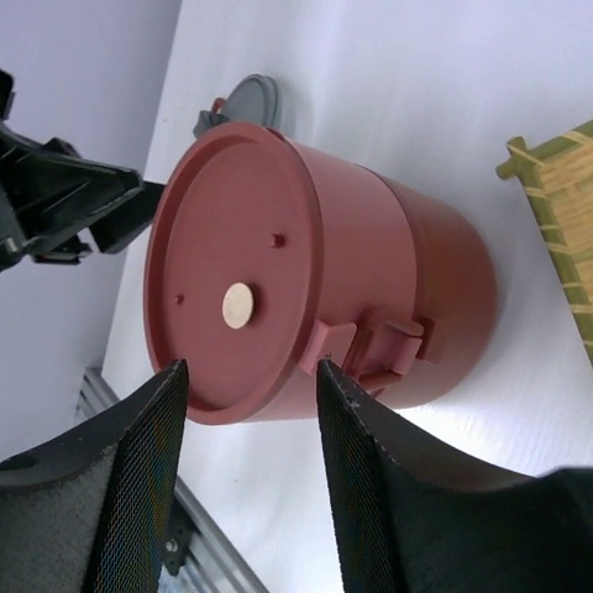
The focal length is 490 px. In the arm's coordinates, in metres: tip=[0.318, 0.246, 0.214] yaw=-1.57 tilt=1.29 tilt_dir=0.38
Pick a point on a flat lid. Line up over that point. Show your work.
Flat lid: at (226, 247)
Where the gripper would land: (529, 387)
Error right in the picture: about -0.071 m
Error up in the picture: about 0.066 m
Picture right, in the arm's axes = (cos(yaw), sin(yaw)) = (cos(-1.57), sin(-1.57)) = (0.001, -1.000)
Picture up, in the arm's axes = (-sin(yaw), cos(yaw)) = (1.000, 0.001)
Move = error right * picture right + error up * picture up = -0.071 * (0.001, -1.000) + 0.066 * (1.000, 0.001) = (0.066, 0.071) m
New position = tip + move = (0.318, 0.246) + (0.066, 0.071) = (0.384, 0.317) m
Length of the move = sqrt(0.066^2 + 0.071^2) = 0.097 m
Lined up to begin with (within 0.02 m)? 0.097 >= 0.02, so no
